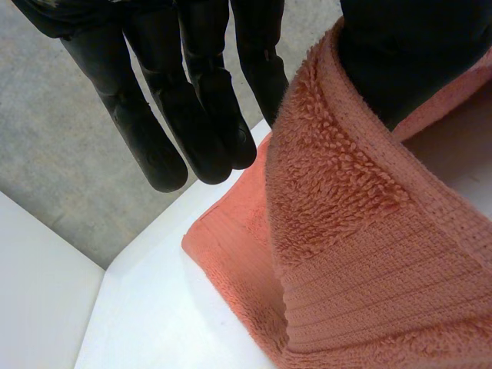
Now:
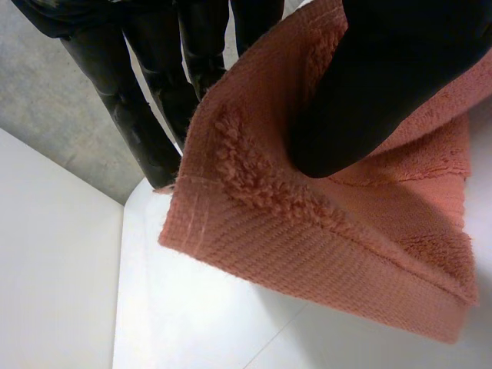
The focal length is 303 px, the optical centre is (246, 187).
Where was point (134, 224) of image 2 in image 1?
[108, 295]
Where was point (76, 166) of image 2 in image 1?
[62, 226]
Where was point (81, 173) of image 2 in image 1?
[66, 233]
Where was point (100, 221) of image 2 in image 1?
[74, 288]
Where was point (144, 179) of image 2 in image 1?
[130, 243]
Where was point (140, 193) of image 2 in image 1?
[123, 259]
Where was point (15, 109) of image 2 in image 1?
[11, 167]
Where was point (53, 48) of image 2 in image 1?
[58, 113]
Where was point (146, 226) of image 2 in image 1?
[119, 300]
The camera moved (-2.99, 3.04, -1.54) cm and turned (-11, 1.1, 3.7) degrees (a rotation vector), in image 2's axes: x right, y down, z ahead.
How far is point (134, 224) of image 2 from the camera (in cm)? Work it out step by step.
Same point in image 1: (108, 295)
Lens distortion: small
Corrected for the turn = (108, 295) rotated by (11, -1.1, -3.7) degrees = (113, 242)
Shift in x = 113 − 134 = -21 px
Pixels from centre = 113 − 246 = -133 px
Depth = (focal length × move right − pixels from centre × move ahead) ÷ shift = (303 × (-2.99) − (-133) × (-1.54)) ÷ (-21) = (-905.97 − 204.82) ÷ (-21) = -1110.79 ÷ (-21) = 52.9 cm
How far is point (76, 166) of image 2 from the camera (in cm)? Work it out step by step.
Same point in image 1: (62, 226)
Lens distortion: small
Corrected for the turn = (62, 226) rotated by (11, -1.1, -3.7) degrees = (57, 180)
Shift in x = 57 − 76 = -19 px
Pixels from centre = 57 − 246 = -189 px
Depth = (focal length × move right − pixels from centre × move ahead) ÷ shift = (303 × (-2.99) − (-189) × (-1.54)) ÷ (-19) = (-905.97 − 291.06) ÷ (-19) = -1197.03 ÷ (-19) = 63.0 cm
